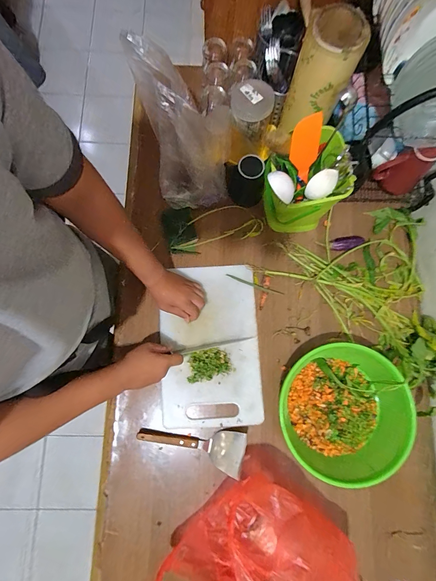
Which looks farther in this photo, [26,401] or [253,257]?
[253,257]

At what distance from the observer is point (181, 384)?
2.177 feet

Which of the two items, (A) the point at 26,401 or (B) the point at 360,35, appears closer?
(A) the point at 26,401

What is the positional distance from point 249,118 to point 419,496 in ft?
3.00

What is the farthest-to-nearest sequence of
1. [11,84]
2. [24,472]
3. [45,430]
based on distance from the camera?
[24,472]
[45,430]
[11,84]

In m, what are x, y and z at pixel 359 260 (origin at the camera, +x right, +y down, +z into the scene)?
(0.358, -0.075, 0.731)

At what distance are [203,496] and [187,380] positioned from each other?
24.3 cm

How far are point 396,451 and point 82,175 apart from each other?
0.76 m

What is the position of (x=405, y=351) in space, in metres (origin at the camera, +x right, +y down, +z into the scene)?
(0.427, 0.140, 0.662)

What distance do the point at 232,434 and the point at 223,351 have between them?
6.98 inches

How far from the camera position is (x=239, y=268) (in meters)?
0.71

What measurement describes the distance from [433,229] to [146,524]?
36.81 inches

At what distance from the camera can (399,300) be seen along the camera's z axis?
695mm

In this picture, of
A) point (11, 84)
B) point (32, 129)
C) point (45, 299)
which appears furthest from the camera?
point (45, 299)

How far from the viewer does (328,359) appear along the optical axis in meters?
0.67

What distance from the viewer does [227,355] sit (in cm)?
66.9

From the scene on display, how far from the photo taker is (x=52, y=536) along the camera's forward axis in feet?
3.94

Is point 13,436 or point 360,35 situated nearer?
point 13,436

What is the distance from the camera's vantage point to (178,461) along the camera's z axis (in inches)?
25.07

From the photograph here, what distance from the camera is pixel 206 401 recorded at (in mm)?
656

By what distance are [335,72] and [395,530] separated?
912 millimetres

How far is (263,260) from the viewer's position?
0.71m

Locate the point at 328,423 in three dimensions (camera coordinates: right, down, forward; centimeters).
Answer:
(24.2, 29.2, 63.6)
